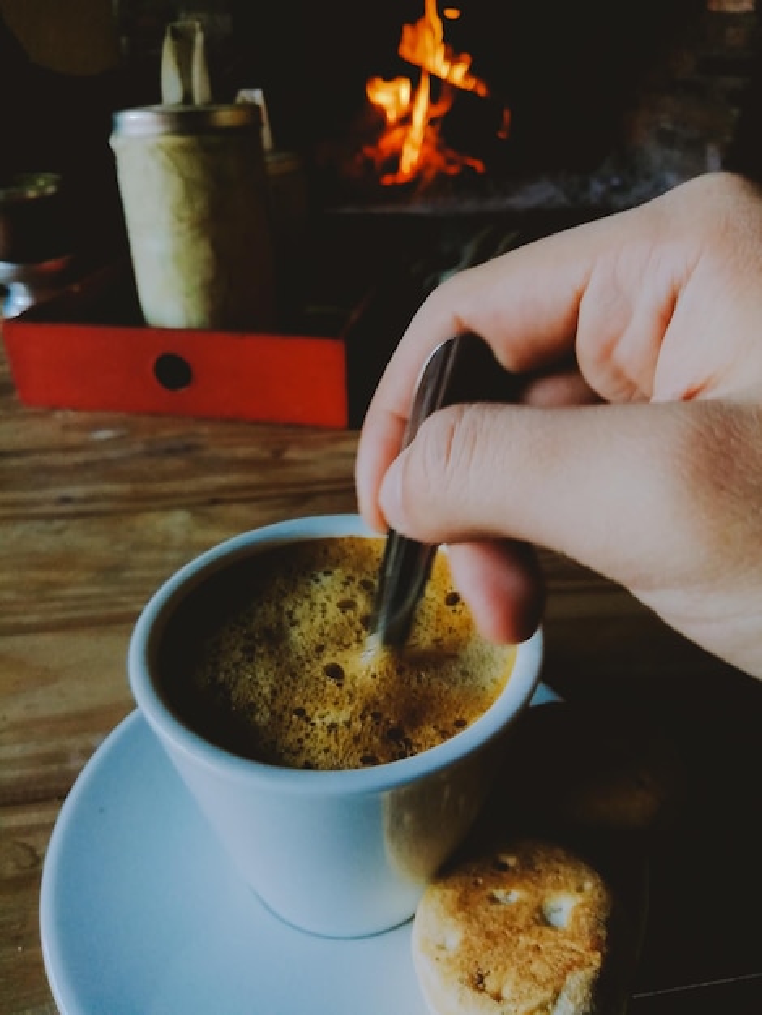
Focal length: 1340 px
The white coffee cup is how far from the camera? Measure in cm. 27.2
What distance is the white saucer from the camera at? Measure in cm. 30.4
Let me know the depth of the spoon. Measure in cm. 34.1
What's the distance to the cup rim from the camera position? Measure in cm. 27.1
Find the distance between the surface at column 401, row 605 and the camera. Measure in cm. 31.1
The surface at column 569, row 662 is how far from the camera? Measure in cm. 36.8
